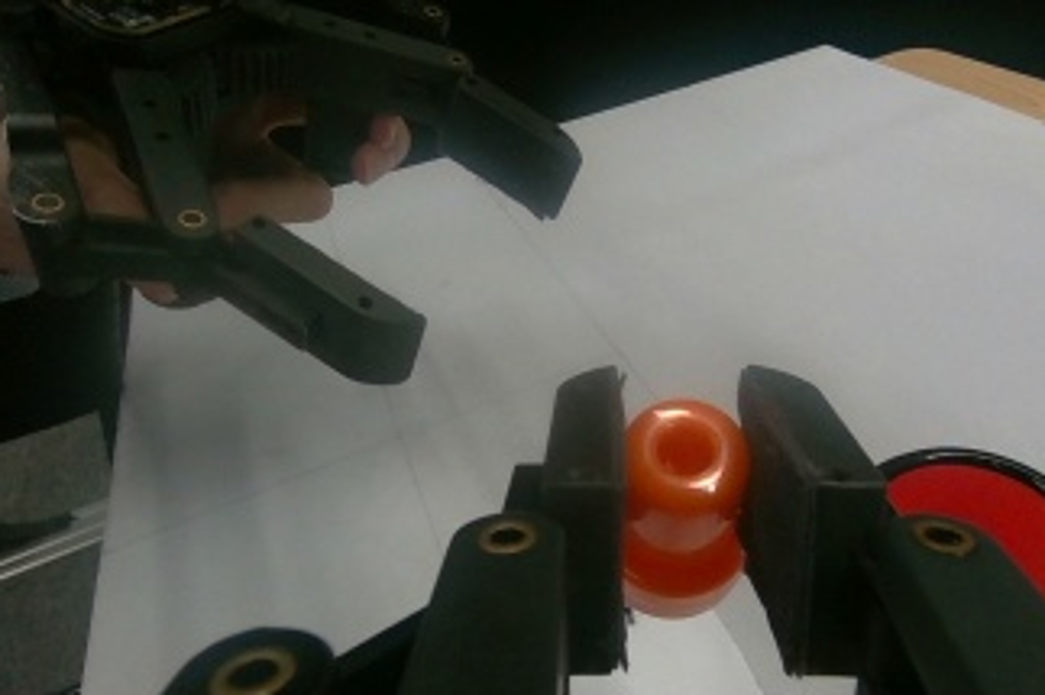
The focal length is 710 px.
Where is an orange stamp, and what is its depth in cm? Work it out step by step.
Position in the image: (681, 499)
Edges: (687, 402), (687, 615)
Span in the image = 615 - 402 = 213 px
Physical span ~ 2.9 cm
Distance from the camera = focal length * physical span / span in the image = 710 * 2.9 / 213 = 9.7 cm
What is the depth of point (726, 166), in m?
0.40
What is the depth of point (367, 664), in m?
0.06
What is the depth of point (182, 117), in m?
0.16
